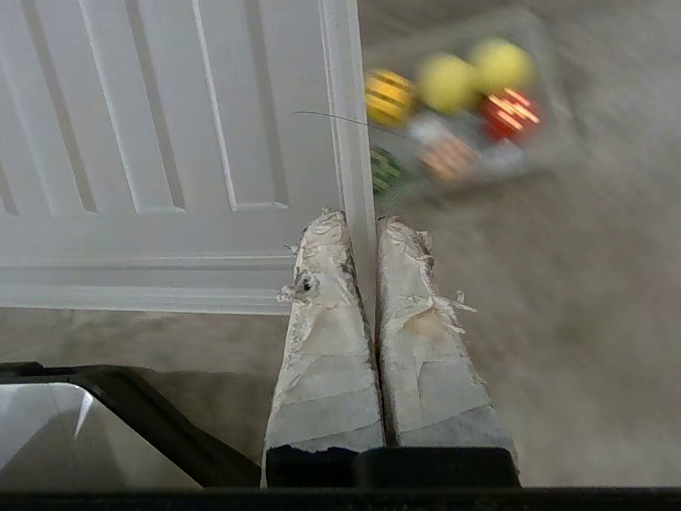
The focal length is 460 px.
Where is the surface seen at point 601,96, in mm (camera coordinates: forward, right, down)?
(616, 345, -210)

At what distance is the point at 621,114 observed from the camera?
614 mm

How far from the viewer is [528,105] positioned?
566 mm

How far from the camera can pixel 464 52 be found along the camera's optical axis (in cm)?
57.3

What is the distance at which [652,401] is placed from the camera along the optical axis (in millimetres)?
597

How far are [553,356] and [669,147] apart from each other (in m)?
0.312

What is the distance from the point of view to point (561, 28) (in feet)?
2.043

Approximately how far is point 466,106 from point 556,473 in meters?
0.486

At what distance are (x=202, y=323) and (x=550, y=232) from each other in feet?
1.570

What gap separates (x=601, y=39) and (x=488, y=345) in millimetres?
435

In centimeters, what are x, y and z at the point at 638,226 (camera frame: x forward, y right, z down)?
(60.6, 38.6, -3.8)

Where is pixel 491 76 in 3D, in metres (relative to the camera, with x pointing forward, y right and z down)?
(0.566, 0.183, -0.218)

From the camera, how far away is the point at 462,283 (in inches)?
23.95

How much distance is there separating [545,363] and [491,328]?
0.083 meters

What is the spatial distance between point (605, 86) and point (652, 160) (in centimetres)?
11.5

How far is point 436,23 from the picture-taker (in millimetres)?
629

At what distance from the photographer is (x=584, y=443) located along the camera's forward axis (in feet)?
1.959

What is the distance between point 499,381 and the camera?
60.2 centimetres
